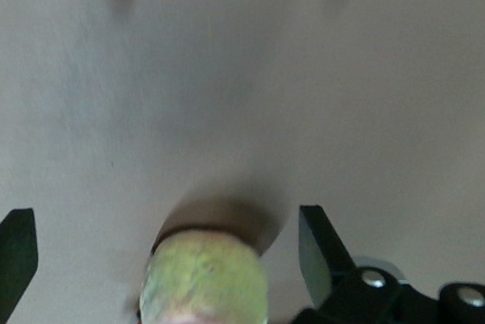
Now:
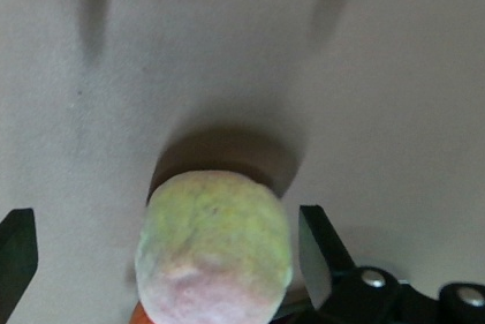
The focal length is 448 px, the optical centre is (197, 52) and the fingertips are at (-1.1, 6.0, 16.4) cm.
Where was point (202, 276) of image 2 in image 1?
[198, 322]
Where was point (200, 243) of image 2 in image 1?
[198, 296]
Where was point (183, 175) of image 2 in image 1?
[188, 234]
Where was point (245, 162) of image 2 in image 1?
[238, 224]
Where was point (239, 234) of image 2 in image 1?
[229, 290]
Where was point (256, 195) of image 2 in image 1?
[244, 258]
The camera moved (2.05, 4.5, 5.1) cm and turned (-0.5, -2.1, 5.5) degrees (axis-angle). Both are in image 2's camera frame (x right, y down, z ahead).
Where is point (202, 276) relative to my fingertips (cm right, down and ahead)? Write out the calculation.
Same point in image 1: (198, 322)
Lens distortion: small
With the camera's turn undone = (198, 322) rotated by (0.5, 2.1, -5.5) degrees = (240, 315)
Shift in y = 315 − 276 = 39 px
Pixels from centre = 315 − 52 = 263 px
Depth = (focal length × move down − pixels from centre × move ahead) / shift = (448 × 4.5 − 263 × 5.1) / 39 = (2016 − 1341.3) / 39 = 674.7 / 39 = 17.3 cm
Right of the camera = (x − centre x) × depth / focal length = (202 − 197) × 17.3 / 448 = 0.2 cm
Down from the camera = (y − centre y) × depth / focal length = (276 − 52) × 17.3 / 448 = 8.7 cm
Offset = (right, down, depth) − fingertips = (0.2, 8.7, 17.3) − (-1.1, 6.0, 16.4) = (1.3, 2.7, 0.9) cm
If I closed now, would that point be between the fingertips? no
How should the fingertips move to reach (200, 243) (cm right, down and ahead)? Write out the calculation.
Same point in image 1: (198, 296)
Lens distortion: small
With the camera's turn undone = (198, 296) rotated by (0.5, 2.1, -5.5) degrees = (237, 289)
Shift in y = 289 − 243 = 46 px
Pixels from centre = 289 − 52 = 237 px
Depth = (focal length × move down − pixels from centre × move ahead) / shift = (448 × 4.5 − 237 × 5.1) / 46 = (2016 − 1208.7) / 46 = 807.3 / 46 = 17.6 cm
Right of the camera = (x − centre x) × depth / focal length = (200 − 197) × 17.6 / 448 = 0.1 cm
Down from the camera = (y − centre y) × depth / focal length = (243 − 52) × 17.6 / 448 = 7.5 cm
Offset = (right, down, depth) − fingertips = (0.1, 7.5, 17.6) − (-1.1, 6.0, 16.4) = (1.2, 1.5, 1.2) cm
If I closed now, would that point be between the fingertips? maybe
